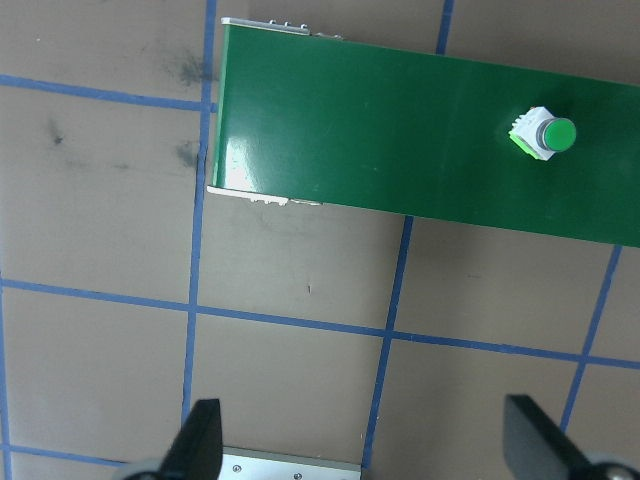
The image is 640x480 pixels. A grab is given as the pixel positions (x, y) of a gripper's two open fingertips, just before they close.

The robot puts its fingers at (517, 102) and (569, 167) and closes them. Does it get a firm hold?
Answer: Yes

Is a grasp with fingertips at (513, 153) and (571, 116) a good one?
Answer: Yes

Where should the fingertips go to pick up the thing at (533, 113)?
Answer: [[518, 152], [566, 116]]

